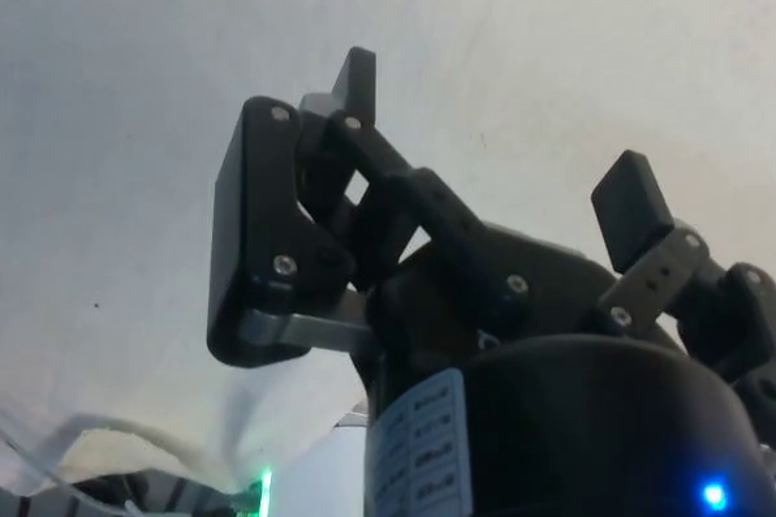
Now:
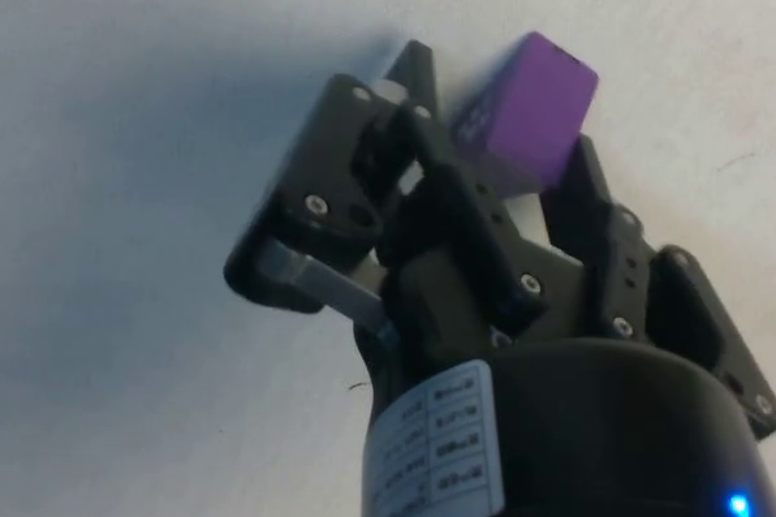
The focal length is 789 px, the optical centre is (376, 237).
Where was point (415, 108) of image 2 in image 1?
moved
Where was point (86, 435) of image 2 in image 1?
[130, 189]
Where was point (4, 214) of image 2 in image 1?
out of view
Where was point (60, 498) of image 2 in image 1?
[109, 249]
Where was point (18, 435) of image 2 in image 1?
[76, 190]
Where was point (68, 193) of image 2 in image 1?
out of view
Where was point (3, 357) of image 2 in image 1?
[64, 117]
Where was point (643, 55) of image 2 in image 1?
out of view
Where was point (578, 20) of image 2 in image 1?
out of view
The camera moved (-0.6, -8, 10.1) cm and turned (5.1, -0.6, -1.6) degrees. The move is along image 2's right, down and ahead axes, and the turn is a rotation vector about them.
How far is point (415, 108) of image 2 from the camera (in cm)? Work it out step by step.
Same point in image 1: it moved, so can't triangulate
Estimated depth ≈ 20.2 cm
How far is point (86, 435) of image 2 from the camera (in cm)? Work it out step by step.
Same point in image 1: (130, 189)
Lens distortion: small
Without the rotation = (130, 189) rotated by (-5.1, 0.6, 1.6) degrees = (140, 253)
Parallax in y = 253 - 435 = -182 px
Pixels from centre = 253 - 237 = 16 px
Depth = (focal length · move down - pixels from centre · move ahead) / parallax = (789 · (-8) - 16 · 10.1) / (-182) = (-6312 - 161.6) / (-182) = -6473.6 / (-182) = 35.6 cm
